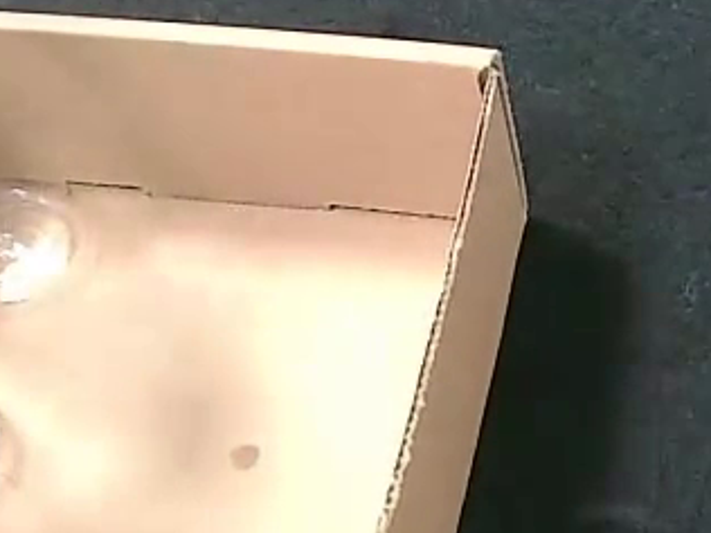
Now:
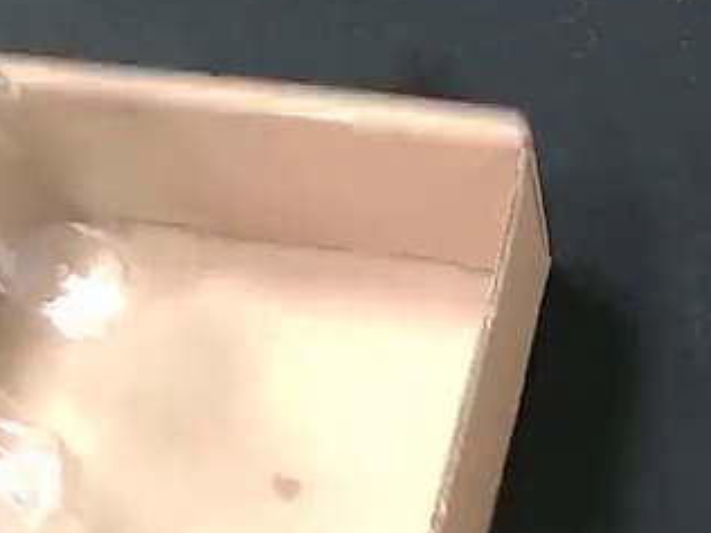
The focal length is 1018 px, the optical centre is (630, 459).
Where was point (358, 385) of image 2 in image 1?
[322, 347]
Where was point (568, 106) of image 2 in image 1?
[544, 54]
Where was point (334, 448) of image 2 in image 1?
[295, 414]
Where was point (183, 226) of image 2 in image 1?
[133, 187]
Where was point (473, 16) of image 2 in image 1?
out of view
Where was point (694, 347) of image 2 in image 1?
[684, 297]
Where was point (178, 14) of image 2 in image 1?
out of view
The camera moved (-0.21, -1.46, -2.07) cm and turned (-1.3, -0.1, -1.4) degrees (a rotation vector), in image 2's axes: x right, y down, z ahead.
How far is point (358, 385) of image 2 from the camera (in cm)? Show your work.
Same point in image 1: (322, 347)
Lens distortion: small
With the camera's turn undone = (322, 347) rotated by (1.3, 0.1, 1.4) degrees = (326, 316)
Disparity in y = 316 - 385 = -69 px
Pixels from centre = 316 - 459 = -143 px
Depth = (focal length * move down - pixels from centre * move ahead) / disparity = (1018 * (-1.46) - (-143) * (-2.07)) / (-69) = (-1486.28 - 296.01) / (-69) = -1782.29 / (-69) = 25.8 cm
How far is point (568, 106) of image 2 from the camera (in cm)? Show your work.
Same point in image 1: (544, 54)
Lens distortion: small
With the camera's turn undone = (544, 54) rotated by (1.3, 0.1, 1.4) degrees = (555, 25)
Disparity in y = 25 - 106 = -81 px
Pixels from centre = 25 - 459 = -434 px
Depth = (focal length * move down - pixels from centre * move ahead) / disparity = (1018 * (-1.46) - (-434) * (-2.07)) / (-81) = (-1486.28 - 898.38) / (-81) = -2384.66 / (-81) = 29.4 cm
